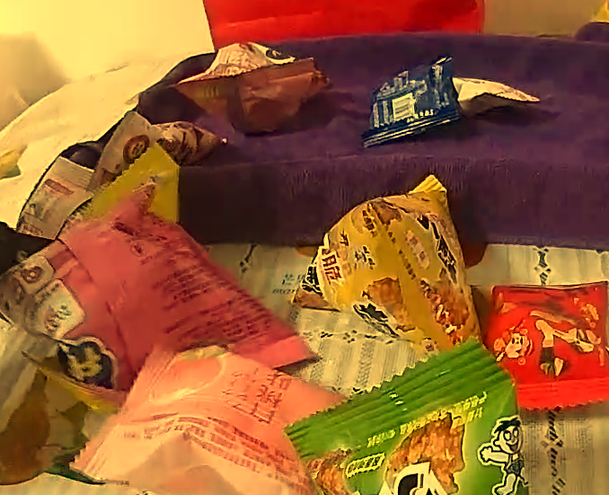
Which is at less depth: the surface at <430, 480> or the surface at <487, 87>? surface at <430, 480>
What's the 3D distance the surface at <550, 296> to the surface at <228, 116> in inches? 9.0
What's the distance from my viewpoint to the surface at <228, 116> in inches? 12.9
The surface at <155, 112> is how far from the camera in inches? 14.3
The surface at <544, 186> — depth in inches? 7.9
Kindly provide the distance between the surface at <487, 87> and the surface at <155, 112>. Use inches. 8.4
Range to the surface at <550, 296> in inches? 6.3
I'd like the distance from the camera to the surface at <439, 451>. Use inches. 3.6
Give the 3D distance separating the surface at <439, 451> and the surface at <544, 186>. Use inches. 5.6
